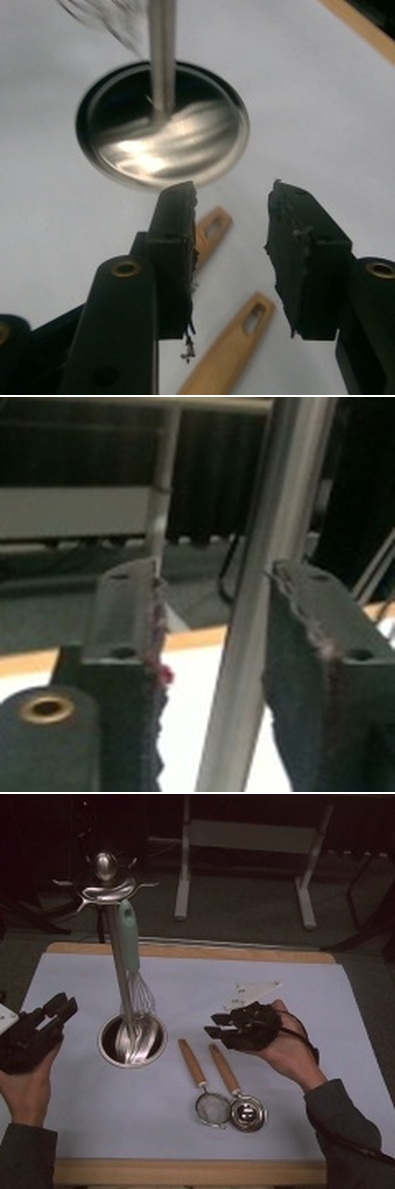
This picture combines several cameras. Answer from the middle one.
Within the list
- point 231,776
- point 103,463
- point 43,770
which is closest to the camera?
point 43,770

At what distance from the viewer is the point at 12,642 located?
5.457 feet

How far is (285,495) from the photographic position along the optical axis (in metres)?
0.19

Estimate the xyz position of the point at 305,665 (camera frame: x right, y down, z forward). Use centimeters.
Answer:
(1.4, 0.9, 8.3)

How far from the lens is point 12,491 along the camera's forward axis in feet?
5.33

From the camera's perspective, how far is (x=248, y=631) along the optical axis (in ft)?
0.66

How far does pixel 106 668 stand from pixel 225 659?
14.0 centimetres

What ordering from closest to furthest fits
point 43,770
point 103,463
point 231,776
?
point 43,770 < point 231,776 < point 103,463

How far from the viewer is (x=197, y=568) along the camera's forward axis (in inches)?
89.21

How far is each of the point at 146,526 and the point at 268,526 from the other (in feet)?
5.57

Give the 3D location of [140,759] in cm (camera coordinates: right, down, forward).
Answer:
(-0.7, 2.1, 7.7)

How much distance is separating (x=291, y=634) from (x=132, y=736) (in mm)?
29

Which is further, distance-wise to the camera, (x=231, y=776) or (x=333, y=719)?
(x=231, y=776)

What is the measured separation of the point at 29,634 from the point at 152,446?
2.409 ft

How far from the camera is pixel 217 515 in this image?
94.86 inches

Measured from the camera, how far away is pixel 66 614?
1867mm

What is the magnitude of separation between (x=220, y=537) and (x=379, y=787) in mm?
2421

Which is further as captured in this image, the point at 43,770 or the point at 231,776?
the point at 231,776

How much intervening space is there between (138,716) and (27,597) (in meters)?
1.92

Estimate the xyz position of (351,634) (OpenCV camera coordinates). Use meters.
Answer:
(0.020, 0.005, 0.082)

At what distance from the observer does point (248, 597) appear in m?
0.20

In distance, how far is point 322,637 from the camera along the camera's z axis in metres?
0.08
